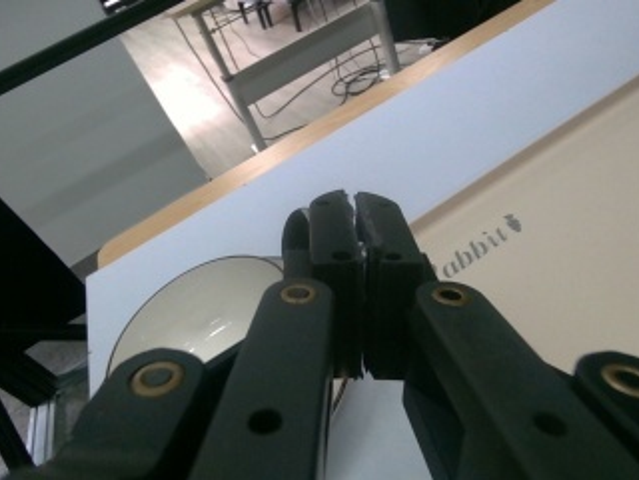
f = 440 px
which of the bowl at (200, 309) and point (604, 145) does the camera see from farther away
point (604, 145)
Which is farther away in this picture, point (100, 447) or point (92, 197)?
point (92, 197)
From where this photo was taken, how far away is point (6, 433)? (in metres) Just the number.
1.11
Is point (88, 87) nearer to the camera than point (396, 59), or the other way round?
point (88, 87)
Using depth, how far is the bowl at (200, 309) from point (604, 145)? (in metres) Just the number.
0.33
